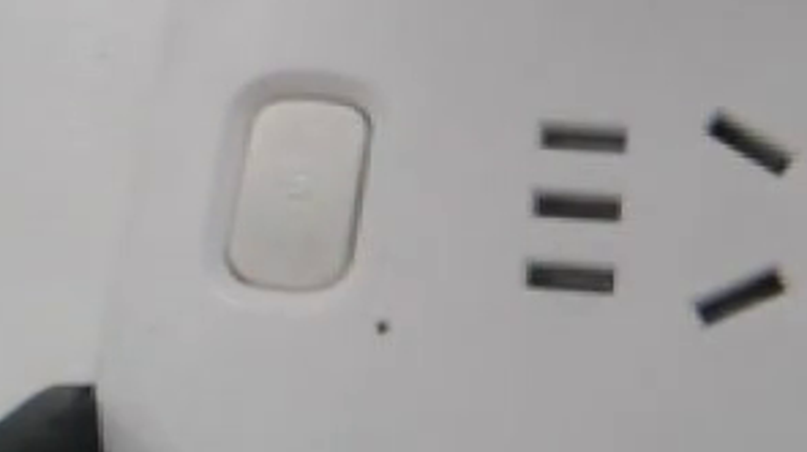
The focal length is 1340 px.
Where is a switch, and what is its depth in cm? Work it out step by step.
Position in the image: (301, 183)
Endpoints: (282, 290), (314, 102)
Apparent size = √((314 - 282)² + (290 - 102)²) = 191 px
True size ≈ 1.7 cm
Depth = focal length · true size / apparent size = 1340 · 1.7 / 191 = 11.9 cm
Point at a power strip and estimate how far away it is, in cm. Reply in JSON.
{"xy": [519, 298], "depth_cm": 11.2}
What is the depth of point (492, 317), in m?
0.112
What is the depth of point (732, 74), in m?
0.117
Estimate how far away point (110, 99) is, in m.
0.157
